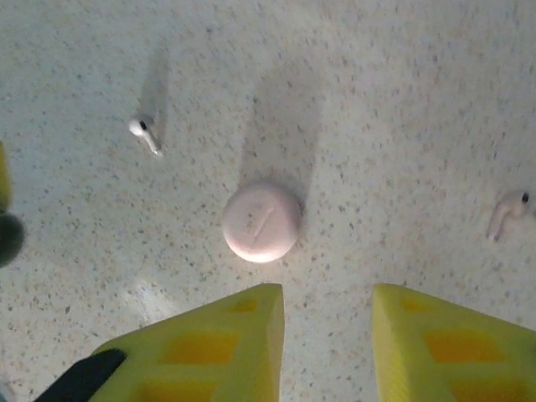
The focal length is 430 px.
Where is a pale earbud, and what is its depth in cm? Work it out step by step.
Position in the image: (513, 205)
Edges: (487, 233), (527, 192)
Size in the image = √((527 − 487)² + (233 − 192)²) = 57 px
Physical size ≈ 3.1 cm
Distance = focal length × physical size ÷ size in the image = 430 × 3.1 ÷ 57 = 23.4 cm
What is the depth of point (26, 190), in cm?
32.3
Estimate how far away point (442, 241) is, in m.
0.247
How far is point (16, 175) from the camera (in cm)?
33.0
